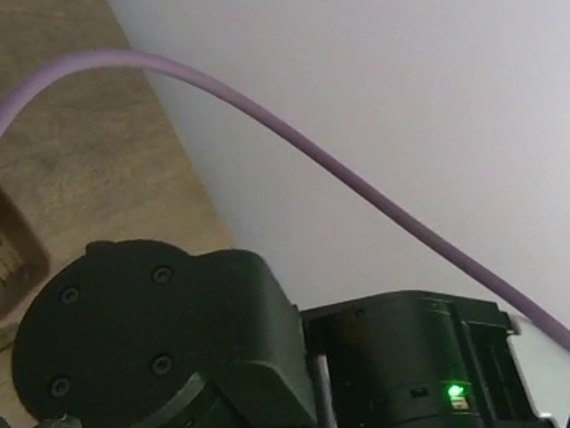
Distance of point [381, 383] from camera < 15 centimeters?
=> No
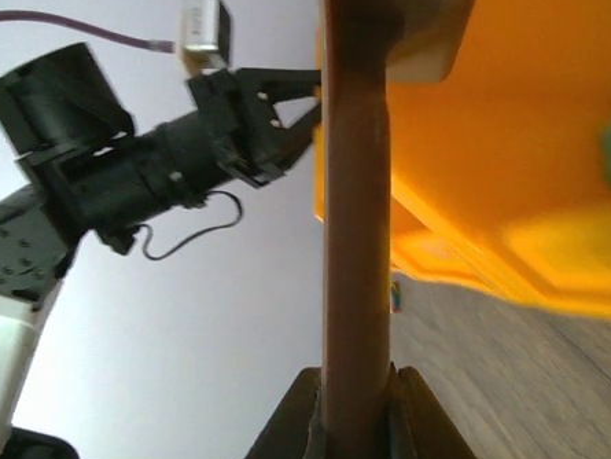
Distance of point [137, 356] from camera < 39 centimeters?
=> No
